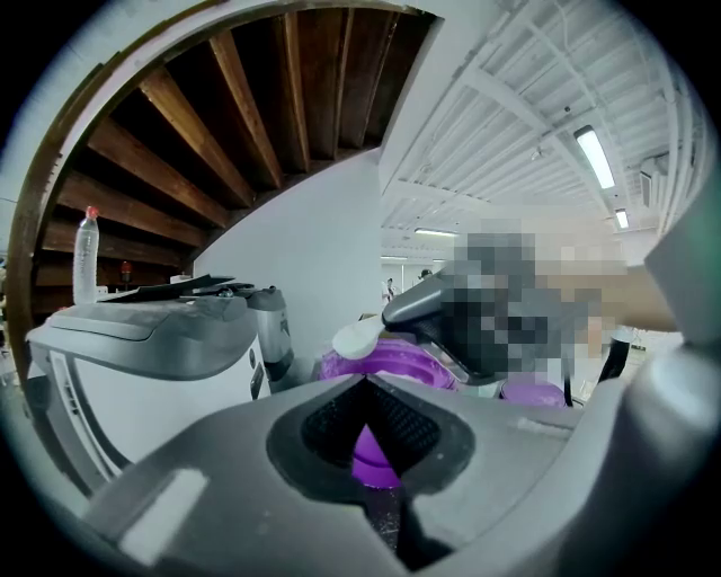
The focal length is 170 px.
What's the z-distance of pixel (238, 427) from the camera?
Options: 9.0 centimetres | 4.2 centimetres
4.2 centimetres
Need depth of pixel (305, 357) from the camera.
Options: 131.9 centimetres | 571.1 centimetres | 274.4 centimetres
131.9 centimetres
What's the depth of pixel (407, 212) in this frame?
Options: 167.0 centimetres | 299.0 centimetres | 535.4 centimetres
299.0 centimetres
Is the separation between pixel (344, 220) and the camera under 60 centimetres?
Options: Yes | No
No
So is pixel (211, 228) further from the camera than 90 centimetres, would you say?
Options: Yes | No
Yes
